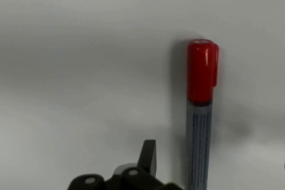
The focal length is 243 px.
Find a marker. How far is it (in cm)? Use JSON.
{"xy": [199, 129], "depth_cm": 16.9}
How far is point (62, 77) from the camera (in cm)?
17.2
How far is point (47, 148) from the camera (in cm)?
20.4
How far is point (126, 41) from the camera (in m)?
0.16
